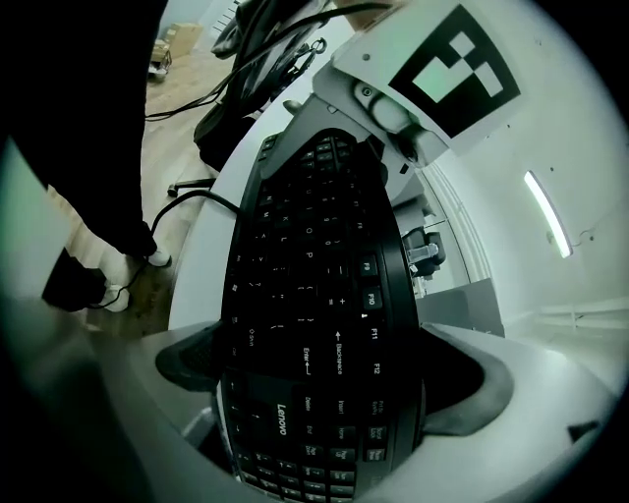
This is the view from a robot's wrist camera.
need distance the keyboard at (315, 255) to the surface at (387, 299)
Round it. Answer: Approximately 6 cm.
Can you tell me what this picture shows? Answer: A fisheye view shows a black Lenovo keyboard between gripper fingers, with a black-and-white marker, a person in dark clothing, and a room with a wooden-looking floor around it.
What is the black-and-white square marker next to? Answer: The marker is next to a grey gripper-like device that is at one end of the keyboard.
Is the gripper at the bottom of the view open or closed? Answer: The gripper is open, with its two fingers spread apart on either side of the keyboard.
